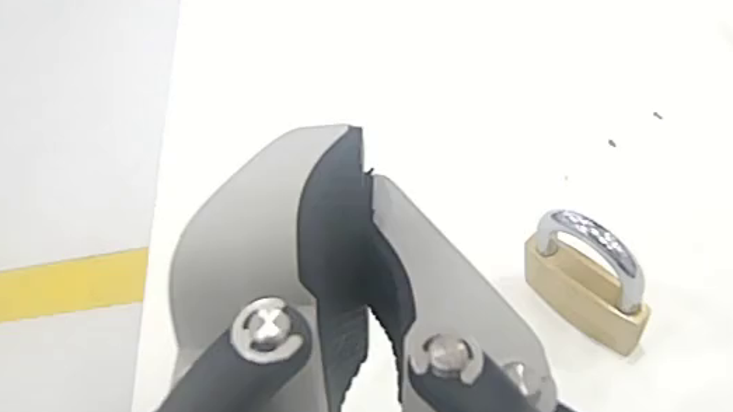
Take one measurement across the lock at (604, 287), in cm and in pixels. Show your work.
Physical size ≈ 4.5 cm
Edges: (528, 236), (650, 317)
Size in the image = sqrt((650 - 528)^2 + (317 - 236)^2) = 146 px
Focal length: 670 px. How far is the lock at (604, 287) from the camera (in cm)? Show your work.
Depth = focal length * physical size / size in the image = 670 * 4.5 / 146 = 20.7 cm
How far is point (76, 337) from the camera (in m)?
1.095
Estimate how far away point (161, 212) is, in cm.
30.1
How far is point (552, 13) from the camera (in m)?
0.316
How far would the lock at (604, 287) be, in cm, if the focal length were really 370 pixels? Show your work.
Depth = focal length * physical size / size in the image = 370 * 4.5 / 146 = 11.4 cm
